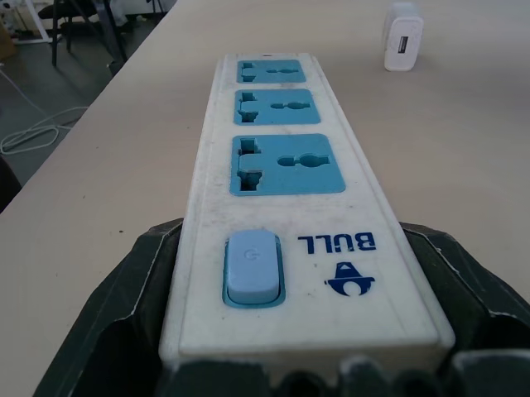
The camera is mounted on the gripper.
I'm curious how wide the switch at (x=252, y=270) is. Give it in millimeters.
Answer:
~11 mm
